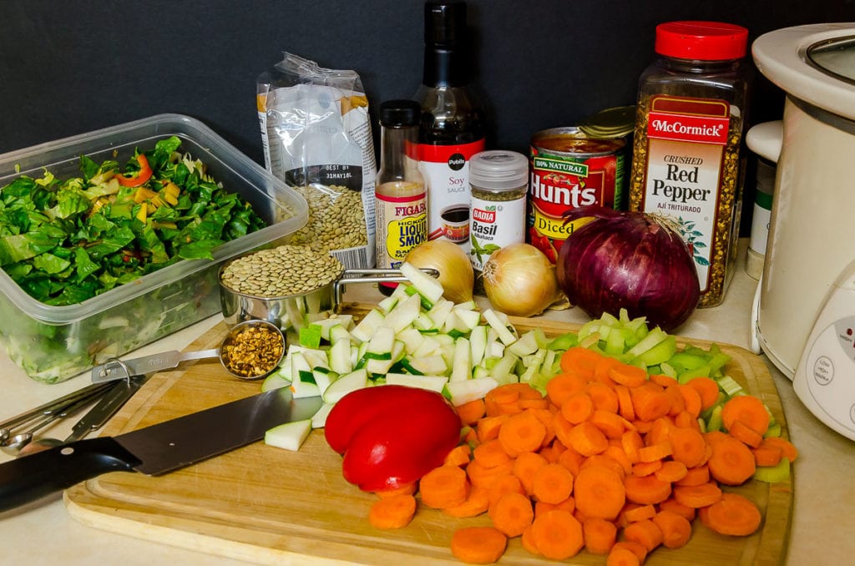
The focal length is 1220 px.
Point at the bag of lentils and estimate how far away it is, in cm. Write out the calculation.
Location: (323, 153)
Endpoints: (290, 54), (357, 268)
Span in the image = √((357 - 290)² + (268 - 54)²) = 224 px
Real span ≈ 17.1 cm
Depth = focal length × real span / span in the image = 1220 × 17.1 / 224 = 93.1 cm
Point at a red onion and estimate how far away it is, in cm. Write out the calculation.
Location: (628, 268)
Endpoints: (566, 240), (700, 296)
Span in the image = √((700 - 566)² + (296 - 240)²) = 145 px
Real span ≈ 9.8 cm
Depth = focal length × real span / span in the image = 1220 × 9.8 / 145 = 82.5 cm
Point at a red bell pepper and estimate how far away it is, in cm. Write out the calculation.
Location: (391, 435)
Endpoints: (329, 444), (461, 425)
Span in the image = √((461 - 329)² + (444 - 425)²) = 133 px
Real span ≈ 7.8 cm
Depth = focal length × real span / span in the image = 1220 × 7.8 / 133 = 71.5 cm
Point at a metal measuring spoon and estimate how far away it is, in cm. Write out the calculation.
Location: (179, 357)
Endpoints: (92, 376), (283, 339)
Span in the image = √((283 - 92)² + (376 - 339)²) = 195 px
Real span ≈ 12.9 cm
Depth = focal length × real span / span in the image = 1220 × 12.9 / 195 = 80.7 cm
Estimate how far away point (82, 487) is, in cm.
71.2
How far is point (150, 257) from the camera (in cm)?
86.1
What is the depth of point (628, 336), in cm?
78.8
